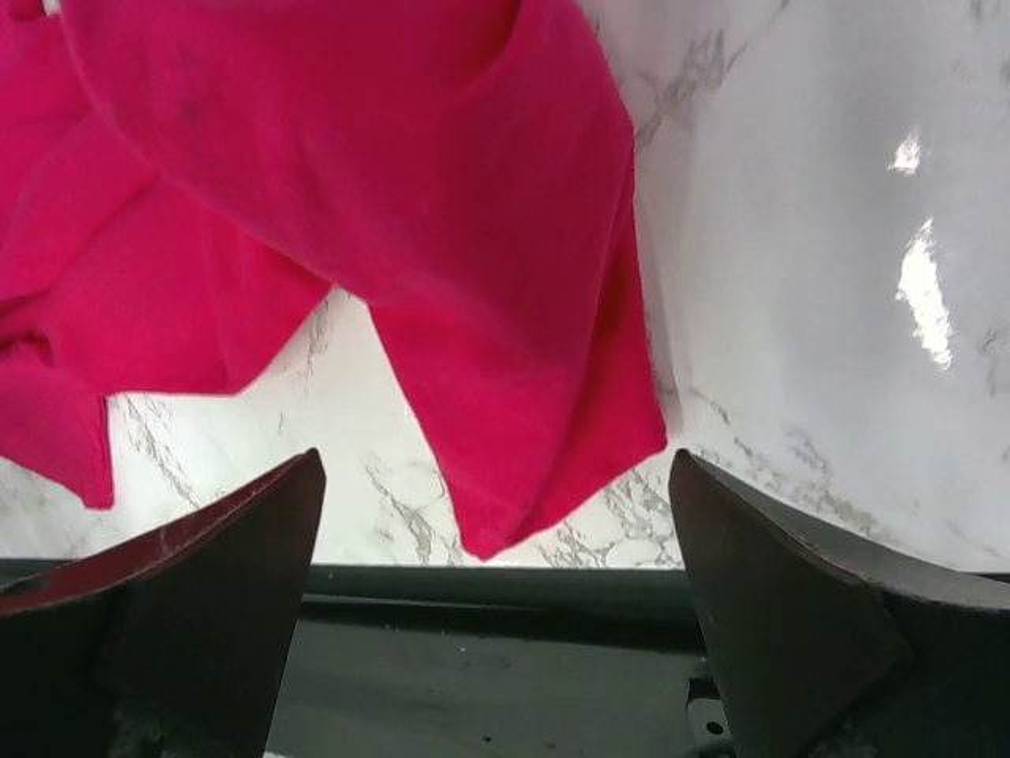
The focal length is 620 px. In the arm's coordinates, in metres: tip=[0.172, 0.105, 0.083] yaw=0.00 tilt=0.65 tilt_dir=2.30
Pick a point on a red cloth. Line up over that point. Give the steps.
Red cloth: at (430, 150)
Where the gripper would land: (563, 396)
Gap right in the picture ~ -0.017 m
Gap up in the picture ~ 0.071 m
Picture right, in the arm's axes = (cos(yaw), sin(yaw)) = (cos(0.00), sin(0.00)) = (1.000, 0.000)
Picture up, in the arm's axes = (-sin(yaw), cos(yaw)) = (0.000, 1.000)
Move = gap right * picture right + gap up * picture up = -0.017 * (1.000, 0.000) + 0.071 * (0.000, 1.000) = (-0.017, 0.071) m
Target = tip + move = (0.172, 0.105) + (-0.017, 0.071) = (0.155, 0.176) m
Length of the move = sqrt((-0.017)**2 + 0.071**2) = 0.073 m
Lined up to begin with (within 0.02 m)? 0.073 >= 0.02, so no
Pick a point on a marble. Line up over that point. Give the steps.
Marble: at (826, 141)
Where the gripper would land: (563, 396)
Gap right in the picture ~ 0.059 m
Gap up in the picture ~ 0.072 m
Picture right, in the arm's axes = (cos(yaw), sin(yaw)) = (cos(0.00), sin(0.00)) = (1.000, 0.000)
Picture up, in the arm's axes = (-sin(yaw), cos(yaw)) = (0.000, 1.000)
Move = gap right * picture right + gap up * picture up = 0.059 * (1.000, 0.000) + 0.072 * (0.000, 1.000) = (0.059, 0.072) m
Target = tip + move = (0.172, 0.105) + (0.059, 0.072) = (0.231, 0.177) m
Length of the move = sqrt(0.059**2 + 0.072**2) = 0.093 m
Lined up to begin with (within 0.02 m)? 0.093 >= 0.02, so no
